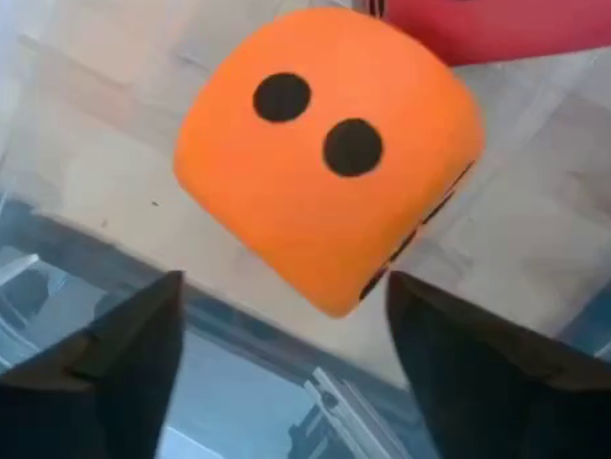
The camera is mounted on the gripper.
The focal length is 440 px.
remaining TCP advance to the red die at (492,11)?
Ignoring sideways offset, the red die at (492,11) is ahead of the fingertips along the gripper's axis by 0.043 m.

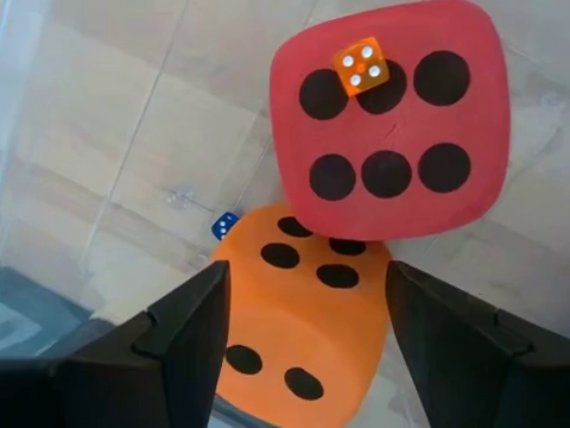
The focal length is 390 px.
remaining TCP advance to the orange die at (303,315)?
Ignoring sideways offset, the orange die at (303,315) is ahead of the fingertips along the gripper's axis by 0.022 m.

